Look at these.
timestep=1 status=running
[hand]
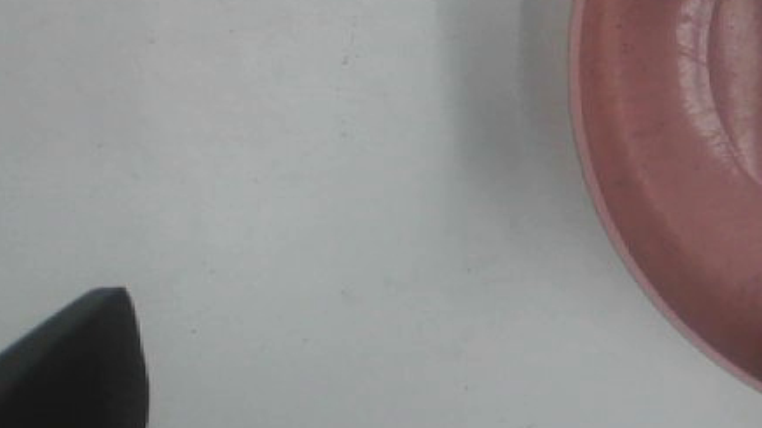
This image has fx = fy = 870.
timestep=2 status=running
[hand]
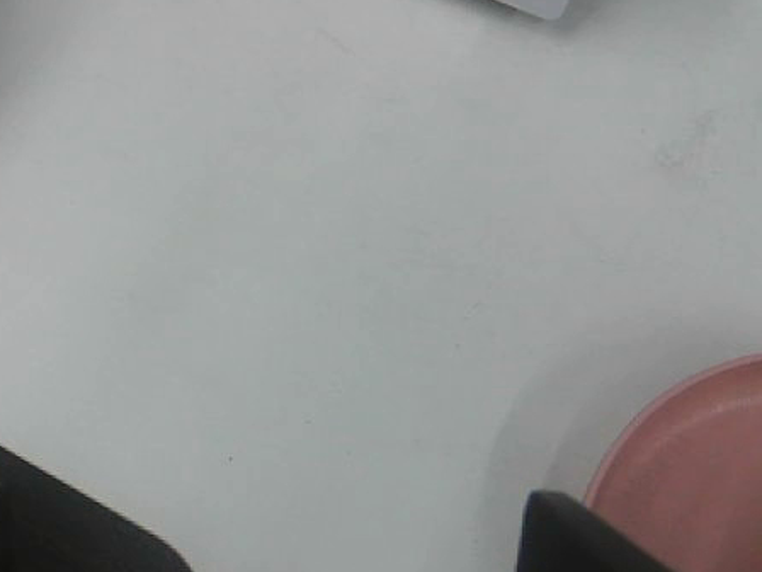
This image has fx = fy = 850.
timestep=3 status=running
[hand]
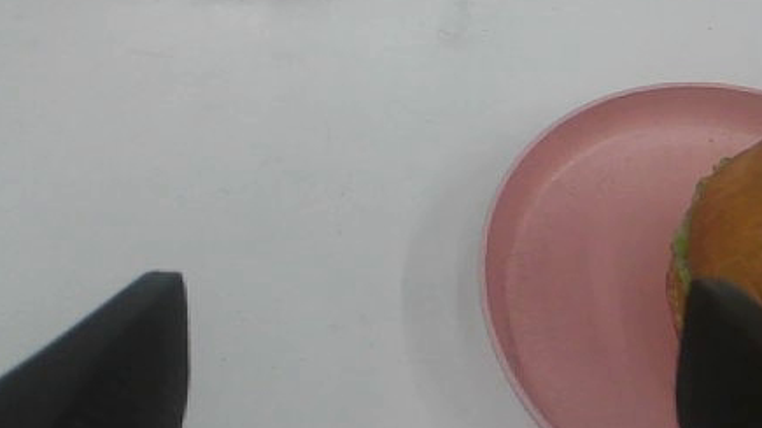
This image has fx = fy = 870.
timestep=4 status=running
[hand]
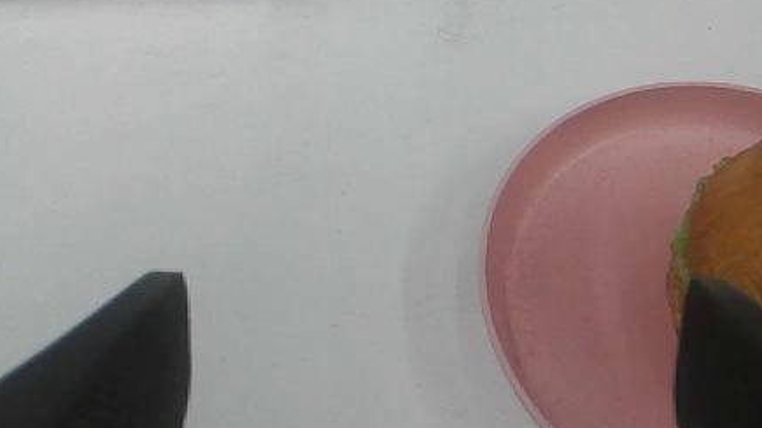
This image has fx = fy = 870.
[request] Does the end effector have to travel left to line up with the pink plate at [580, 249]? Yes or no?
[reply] no
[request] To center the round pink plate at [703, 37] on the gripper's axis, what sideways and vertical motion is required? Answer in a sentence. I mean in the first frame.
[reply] Before approaching the round pink plate at [703, 37], the arm must first move 3.1 inches right and 0.1 inches up.
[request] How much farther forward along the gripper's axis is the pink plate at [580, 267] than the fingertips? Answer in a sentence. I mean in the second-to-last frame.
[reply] The gripper's remaining advance to be level with the pink plate at [580, 267] is 9.4 inches.
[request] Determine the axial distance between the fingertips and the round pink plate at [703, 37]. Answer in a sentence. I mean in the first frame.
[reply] Measured along the approach axis, the fingertips are short of the round pink plate at [703, 37] by 5.6 inches.
